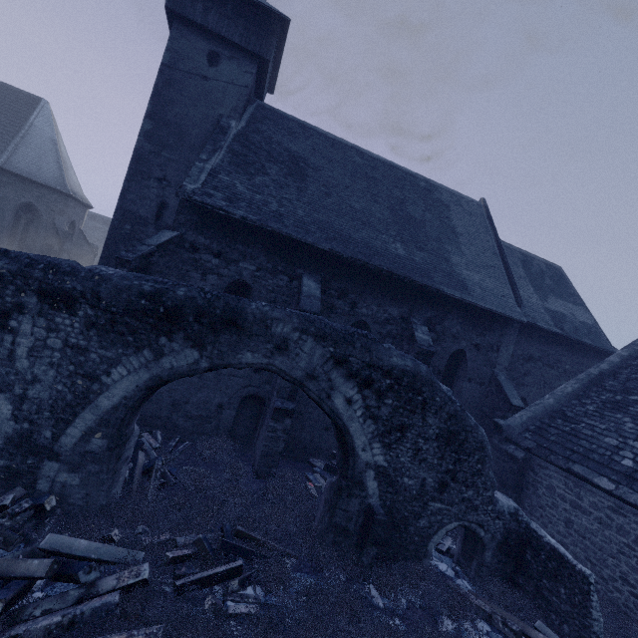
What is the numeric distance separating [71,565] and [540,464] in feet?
38.7

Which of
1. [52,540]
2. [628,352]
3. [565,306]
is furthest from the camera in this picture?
[565,306]

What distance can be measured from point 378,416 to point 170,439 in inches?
270

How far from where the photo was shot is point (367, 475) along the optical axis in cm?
671

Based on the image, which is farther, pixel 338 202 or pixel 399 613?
pixel 338 202

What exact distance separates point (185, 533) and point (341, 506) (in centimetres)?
304

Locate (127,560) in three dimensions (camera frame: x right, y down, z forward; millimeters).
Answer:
(-3024, 3810, 5027)

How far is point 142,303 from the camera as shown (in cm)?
575

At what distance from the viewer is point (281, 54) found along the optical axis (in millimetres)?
13625

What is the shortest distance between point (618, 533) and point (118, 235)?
55.6 ft

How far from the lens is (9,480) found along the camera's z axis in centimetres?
551

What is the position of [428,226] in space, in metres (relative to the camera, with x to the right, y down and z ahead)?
(4.73, -4.00, 13.83)

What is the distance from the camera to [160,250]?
8.97 meters

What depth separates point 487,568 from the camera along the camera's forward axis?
7305mm

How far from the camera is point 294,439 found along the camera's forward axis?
10914 millimetres

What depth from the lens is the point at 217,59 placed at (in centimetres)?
1184

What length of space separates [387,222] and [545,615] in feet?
39.0

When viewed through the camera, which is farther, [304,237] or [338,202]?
[338,202]

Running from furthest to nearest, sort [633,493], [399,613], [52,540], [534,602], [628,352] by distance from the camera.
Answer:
[628,352] → [633,493] → [534,602] → [399,613] → [52,540]

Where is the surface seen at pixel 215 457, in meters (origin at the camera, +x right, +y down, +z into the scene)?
(-3.06, 4.09, 9.46)

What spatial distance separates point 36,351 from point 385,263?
9.54 metres

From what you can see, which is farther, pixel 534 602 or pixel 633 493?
pixel 633 493

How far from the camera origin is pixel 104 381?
5.73 metres
